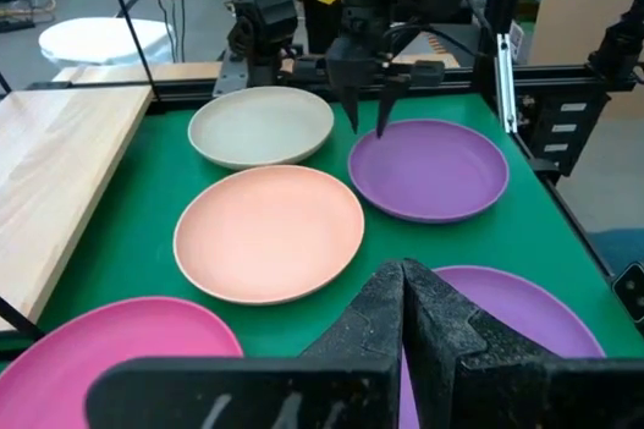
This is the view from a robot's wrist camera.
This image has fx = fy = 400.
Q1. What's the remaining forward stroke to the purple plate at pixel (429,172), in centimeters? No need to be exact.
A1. Roughly 40 centimeters

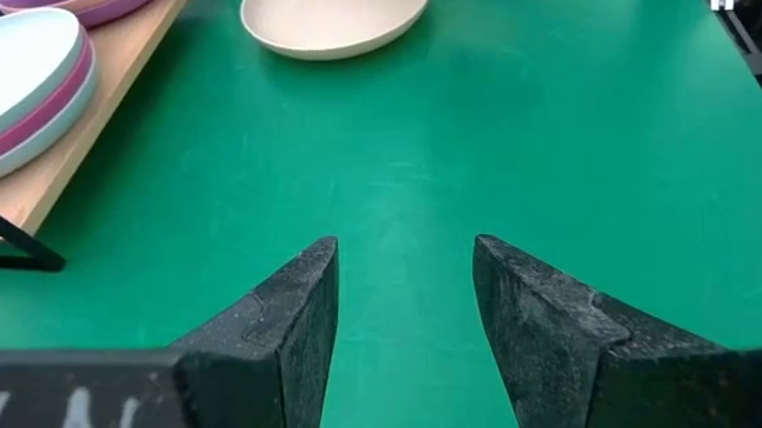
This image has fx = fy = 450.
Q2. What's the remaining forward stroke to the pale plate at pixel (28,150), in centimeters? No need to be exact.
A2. Roughly 21 centimeters

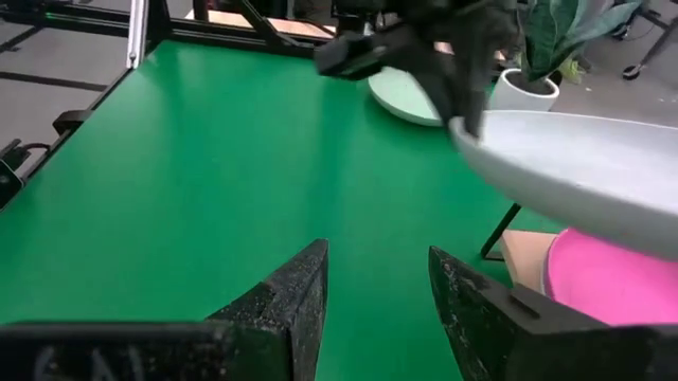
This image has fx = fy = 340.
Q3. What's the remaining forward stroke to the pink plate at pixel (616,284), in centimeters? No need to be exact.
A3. Roughly 15 centimeters

